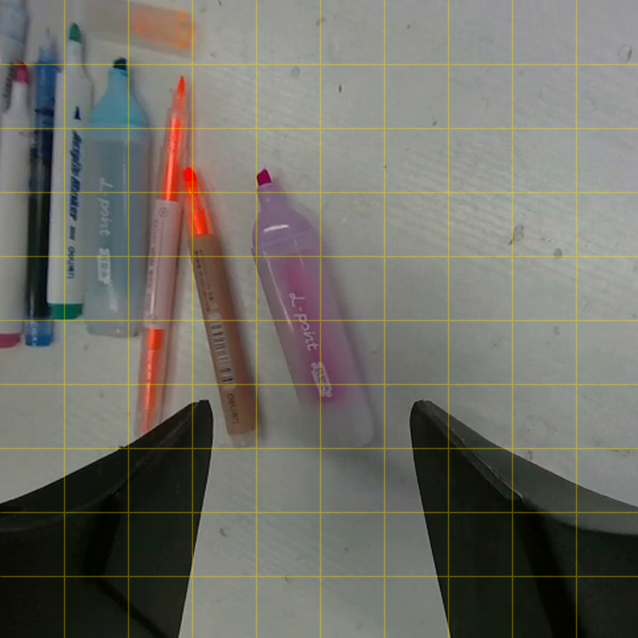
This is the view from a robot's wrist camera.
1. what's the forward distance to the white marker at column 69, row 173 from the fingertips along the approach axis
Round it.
9cm
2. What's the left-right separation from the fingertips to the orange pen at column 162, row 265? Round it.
6cm left
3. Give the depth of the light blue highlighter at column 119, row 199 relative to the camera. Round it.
19cm
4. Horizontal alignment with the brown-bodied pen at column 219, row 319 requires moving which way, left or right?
Left
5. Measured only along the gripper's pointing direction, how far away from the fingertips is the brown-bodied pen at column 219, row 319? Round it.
4cm
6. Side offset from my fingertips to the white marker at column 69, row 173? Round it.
9cm left
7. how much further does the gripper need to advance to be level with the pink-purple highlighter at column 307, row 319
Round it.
4cm
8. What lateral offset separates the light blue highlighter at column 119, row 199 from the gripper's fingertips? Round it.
7cm left
